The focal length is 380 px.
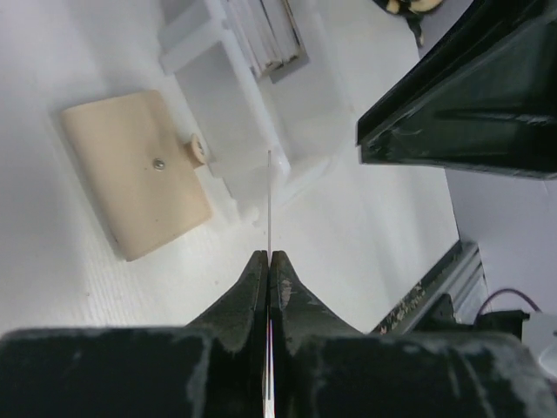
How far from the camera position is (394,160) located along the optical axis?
0.558ft

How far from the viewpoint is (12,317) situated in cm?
20.8

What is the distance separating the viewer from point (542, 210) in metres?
0.676

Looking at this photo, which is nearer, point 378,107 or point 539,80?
point 539,80

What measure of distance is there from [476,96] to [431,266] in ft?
1.675

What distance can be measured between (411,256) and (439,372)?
56.8 cm

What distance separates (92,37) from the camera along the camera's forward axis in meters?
0.257

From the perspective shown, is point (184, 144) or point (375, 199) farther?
point (375, 199)

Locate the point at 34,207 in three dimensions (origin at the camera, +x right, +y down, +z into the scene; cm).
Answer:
(-14.6, -0.1, 22.2)

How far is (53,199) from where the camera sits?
9.02 inches

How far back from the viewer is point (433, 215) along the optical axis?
2.103ft

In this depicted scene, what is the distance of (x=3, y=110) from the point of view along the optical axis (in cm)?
21.5

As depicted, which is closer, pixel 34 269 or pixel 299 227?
pixel 34 269

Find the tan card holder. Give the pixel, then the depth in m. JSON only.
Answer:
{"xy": [135, 174], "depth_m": 0.252}

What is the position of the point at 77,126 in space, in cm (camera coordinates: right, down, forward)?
(-12.5, -5.1, 23.1)

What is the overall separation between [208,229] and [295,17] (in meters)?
0.181

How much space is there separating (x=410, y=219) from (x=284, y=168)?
366 millimetres

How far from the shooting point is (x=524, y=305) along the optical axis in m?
0.745
